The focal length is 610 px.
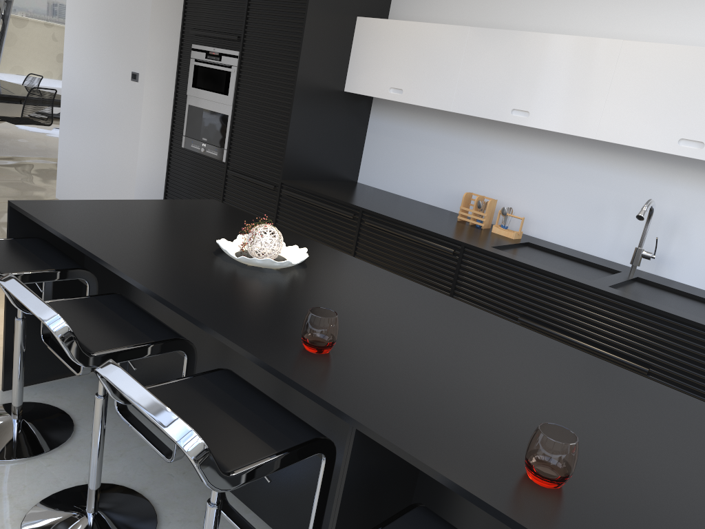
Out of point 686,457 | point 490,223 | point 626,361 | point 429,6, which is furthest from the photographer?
point 429,6

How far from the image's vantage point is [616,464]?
1.33m

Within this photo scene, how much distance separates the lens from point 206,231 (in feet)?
8.42

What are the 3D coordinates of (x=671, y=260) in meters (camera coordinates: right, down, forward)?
(1.78, -0.02, 3.41)

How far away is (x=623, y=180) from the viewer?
3546 mm

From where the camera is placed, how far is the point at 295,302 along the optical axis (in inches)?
76.3

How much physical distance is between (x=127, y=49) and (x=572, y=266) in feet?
12.6

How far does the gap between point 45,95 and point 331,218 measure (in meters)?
5.89

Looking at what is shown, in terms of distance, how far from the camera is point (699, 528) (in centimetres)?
116

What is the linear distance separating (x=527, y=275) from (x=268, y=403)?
1.96 m

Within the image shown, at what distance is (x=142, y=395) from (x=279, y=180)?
3128mm

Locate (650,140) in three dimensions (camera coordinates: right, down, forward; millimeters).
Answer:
(1523, -631, 3116)

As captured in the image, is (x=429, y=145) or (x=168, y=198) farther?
(x=168, y=198)

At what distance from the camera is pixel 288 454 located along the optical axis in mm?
1345

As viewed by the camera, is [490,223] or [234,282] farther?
[490,223]

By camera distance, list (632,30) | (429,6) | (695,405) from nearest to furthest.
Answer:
(695,405), (632,30), (429,6)

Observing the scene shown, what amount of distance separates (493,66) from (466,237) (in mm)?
1056

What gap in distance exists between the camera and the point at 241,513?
2216 mm

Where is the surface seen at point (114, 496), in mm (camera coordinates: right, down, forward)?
(-826, 804, 2119)

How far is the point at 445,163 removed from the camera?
14.2 feet

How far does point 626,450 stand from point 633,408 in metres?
0.26

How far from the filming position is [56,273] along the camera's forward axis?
7.00 feet

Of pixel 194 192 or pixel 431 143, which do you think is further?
pixel 194 192
